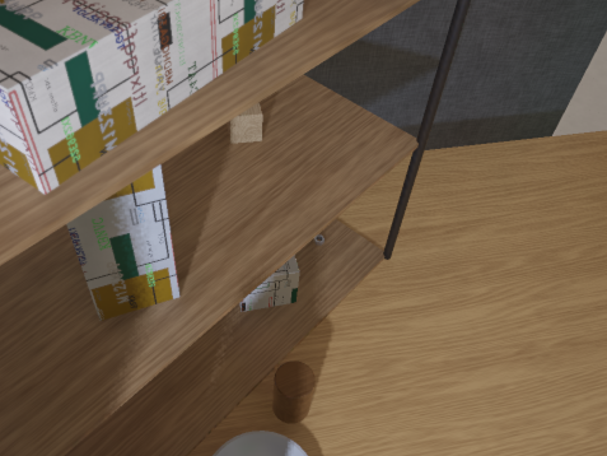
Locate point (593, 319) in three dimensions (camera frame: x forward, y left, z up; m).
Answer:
(0.762, -0.375, -0.118)

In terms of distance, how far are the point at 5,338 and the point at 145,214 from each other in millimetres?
163

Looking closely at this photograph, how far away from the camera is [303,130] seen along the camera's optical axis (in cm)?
64.4

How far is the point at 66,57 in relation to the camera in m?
0.26

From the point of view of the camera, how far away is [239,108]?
0.35 metres

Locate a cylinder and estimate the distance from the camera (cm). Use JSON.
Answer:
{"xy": [293, 391], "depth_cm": 59.3}

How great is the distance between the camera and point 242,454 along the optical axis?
0.60m

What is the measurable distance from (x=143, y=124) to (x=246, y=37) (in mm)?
92

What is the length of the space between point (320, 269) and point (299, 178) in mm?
208

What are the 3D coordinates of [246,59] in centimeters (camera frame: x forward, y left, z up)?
(37.6, 3.7, 10.8)

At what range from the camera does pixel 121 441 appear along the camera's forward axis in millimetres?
605

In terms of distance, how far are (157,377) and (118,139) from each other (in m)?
0.41

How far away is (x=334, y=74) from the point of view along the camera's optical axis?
99.3 cm

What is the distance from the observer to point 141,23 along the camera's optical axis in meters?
0.29

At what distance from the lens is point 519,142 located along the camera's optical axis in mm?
987
